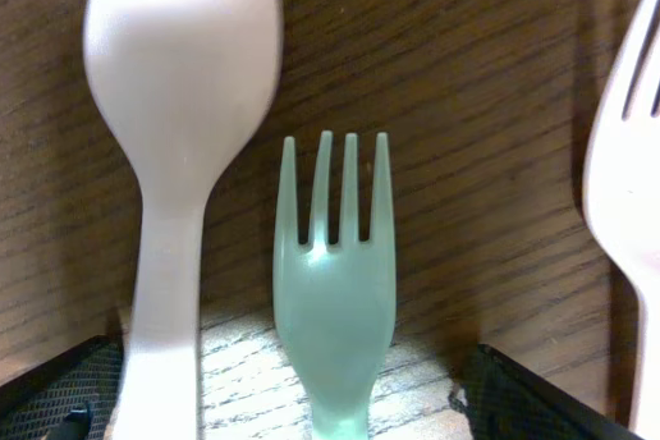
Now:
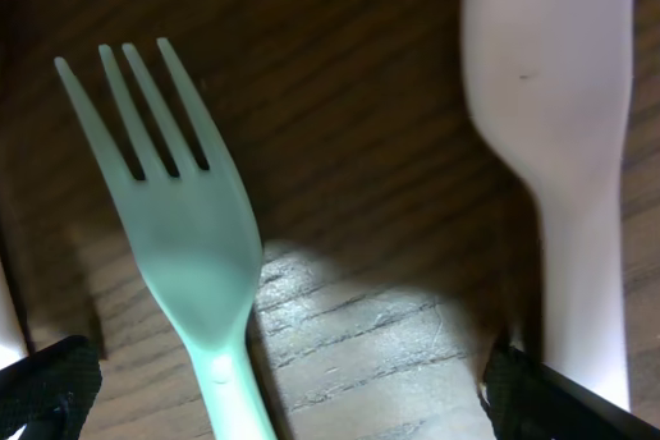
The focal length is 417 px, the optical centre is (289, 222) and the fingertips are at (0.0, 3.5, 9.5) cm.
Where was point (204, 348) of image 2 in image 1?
[328, 410]
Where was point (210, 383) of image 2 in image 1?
out of view
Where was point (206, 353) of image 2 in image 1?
[330, 415]
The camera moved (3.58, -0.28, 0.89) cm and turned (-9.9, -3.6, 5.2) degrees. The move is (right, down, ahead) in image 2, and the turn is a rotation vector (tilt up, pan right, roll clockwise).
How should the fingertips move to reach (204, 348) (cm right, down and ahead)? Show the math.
In image 1: (328, 410)
Lens distortion: small
Corrected for the turn = (328, 410) rotated by (9.9, 3.6, -5.2) degrees = (365, 325)
Parallax in x = 365 − 204 = 161 px
Pixels from centre = 365 − 289 = 76 px
Depth = (focal length × move right − pixels from centre × move ahead) / parallax = (417 × 3.58 − 76 × 0.89) / 161 = (1492.86 − 67.64) / 161 = 1425.22 / 161 = 8.9 cm
Right of the camera = (x − centre x) × depth / focal length = (204 − 289) × 8.9 / 417 = -1.8 cm
Down from the camera = (y − centre y) × depth / focal length = (348 − 222) × 8.9 / 417 = 2.7 cm
Offset = (right, down, depth) − fingertips = (-1.8, 2.7, 8.9) − (0.0, 3.5, 9.5) = (-1.8, -0.8, -0.6) cm
Is that point where the fingertips would close? yes
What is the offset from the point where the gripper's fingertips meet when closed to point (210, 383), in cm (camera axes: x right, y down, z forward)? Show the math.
In image 1: out of view, so can't triangulate
Depth by eye ≈ 8.8 cm
Right of the camera = (x − centre x) × depth / focal length = (210 − 289) × 8.8 / 417 = -1.7 cm
Down from the camera = (y − centre y) × depth / focal length = (383 − 222) × 8.8 / 417 = 3.4 cm
Offset = (right, down, depth) − fingertips = (-1.7, 3.4, 8.8) − (0.0, 3.5, 9.5) = (-1.7, -0.1, -0.7) cm
Is that point where the fingertips would close? yes
